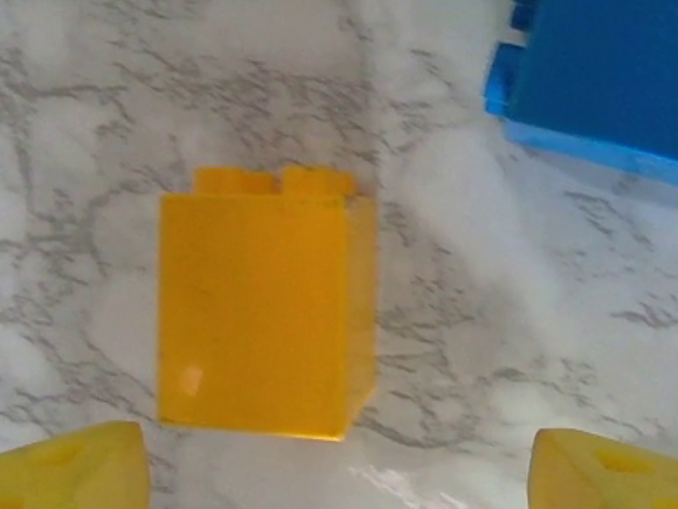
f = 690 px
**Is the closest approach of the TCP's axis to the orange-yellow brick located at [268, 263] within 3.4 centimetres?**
yes

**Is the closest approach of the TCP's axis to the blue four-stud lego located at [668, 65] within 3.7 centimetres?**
no

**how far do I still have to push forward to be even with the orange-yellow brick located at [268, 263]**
approximately 2.6 centimetres

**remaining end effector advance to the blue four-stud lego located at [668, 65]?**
approximately 2.6 centimetres

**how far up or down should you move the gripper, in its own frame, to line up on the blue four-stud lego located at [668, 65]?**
4.8 centimetres up

